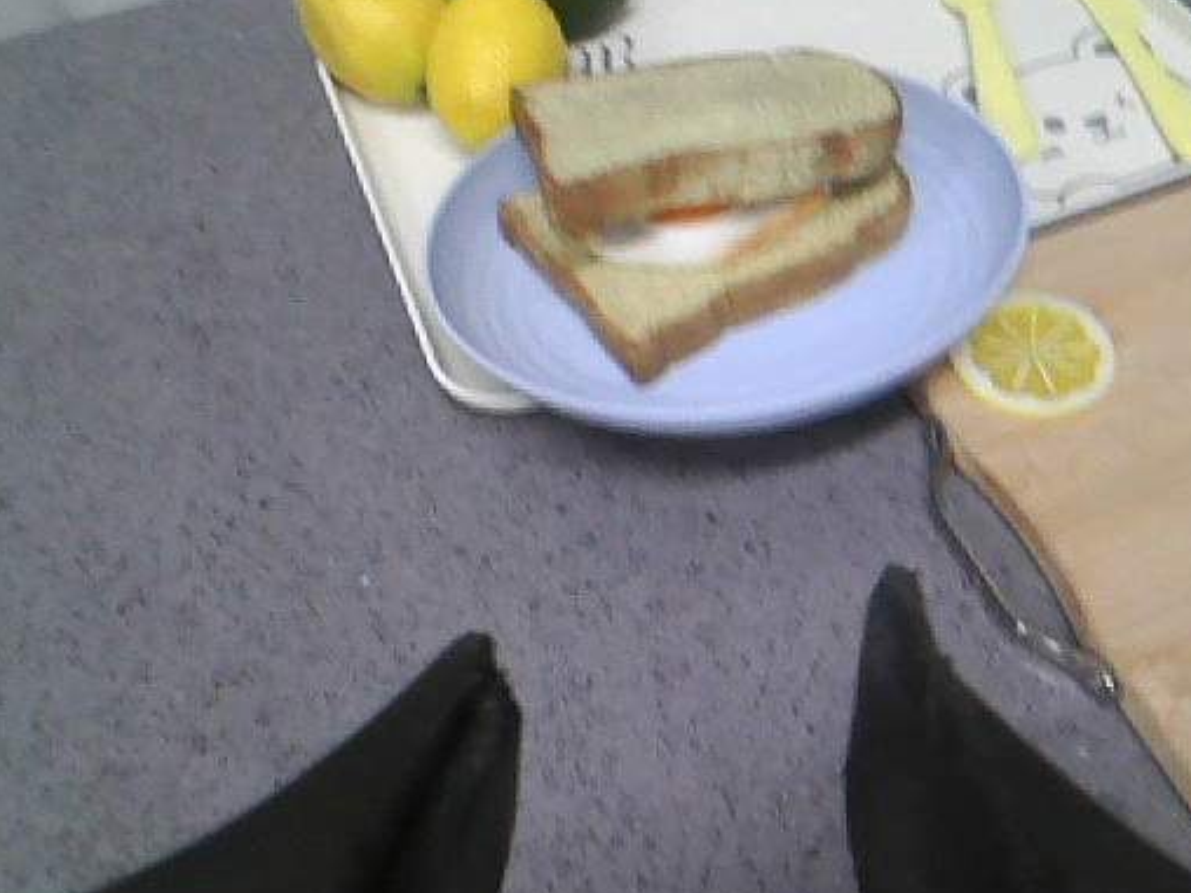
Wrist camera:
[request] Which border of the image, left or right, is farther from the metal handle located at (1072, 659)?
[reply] left
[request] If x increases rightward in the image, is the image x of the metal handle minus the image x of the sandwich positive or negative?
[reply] positive
